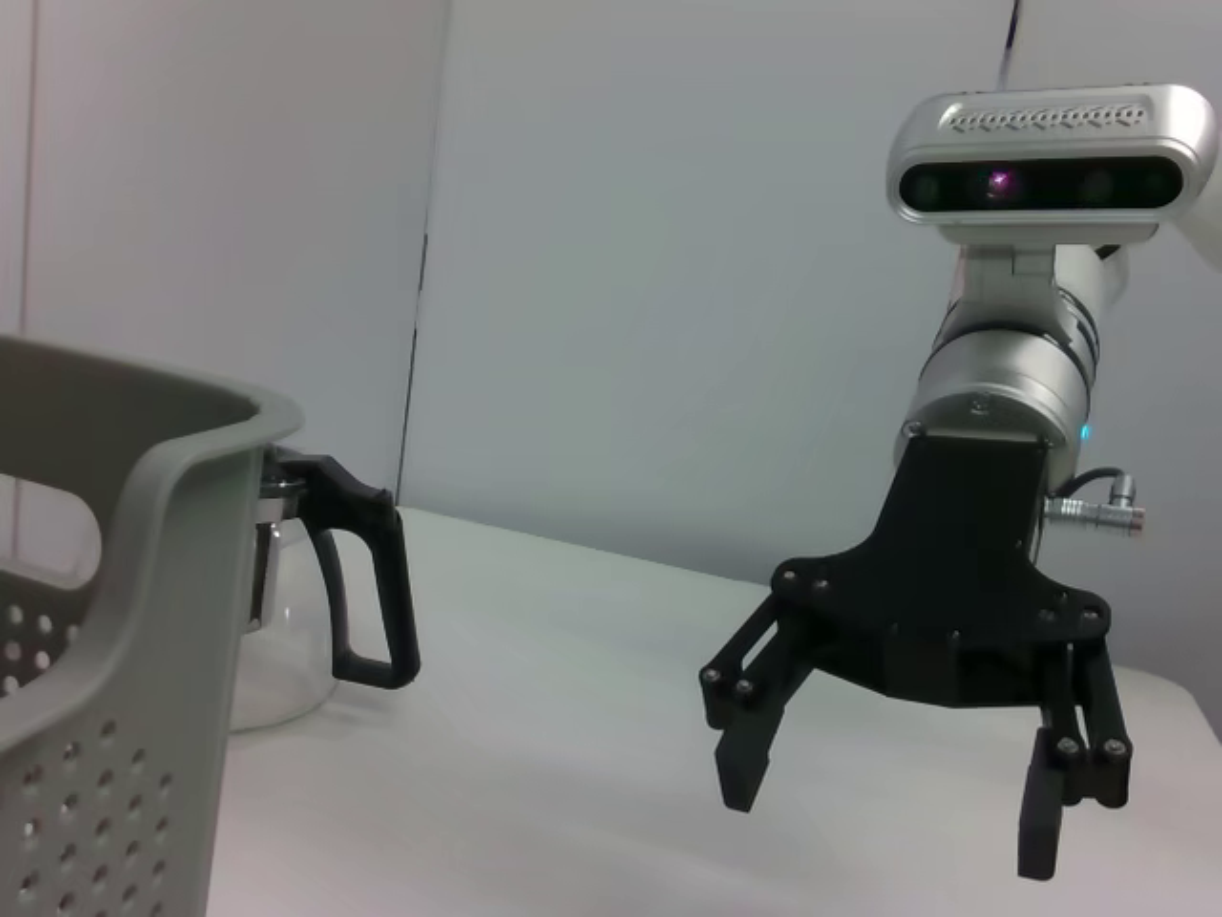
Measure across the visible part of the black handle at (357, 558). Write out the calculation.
Physical size ≈ 11.0 cm
Edge pixels: (333, 459), (390, 687)
Size in pixels = √((390 - 333)² + (687 - 459)²) = 235 px
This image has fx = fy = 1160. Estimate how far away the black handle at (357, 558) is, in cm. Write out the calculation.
Depth = focal length · physical size / size in pixels = 1160 · 11.0 / 235 = 54.3 cm
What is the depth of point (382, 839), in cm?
45.3
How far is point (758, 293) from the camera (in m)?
0.854
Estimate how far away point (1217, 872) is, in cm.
53.0
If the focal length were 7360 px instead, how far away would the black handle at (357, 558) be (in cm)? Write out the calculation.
Depth = focal length · physical size / size in pixels = 7360 · 11.0 / 235 = 344.5 cm
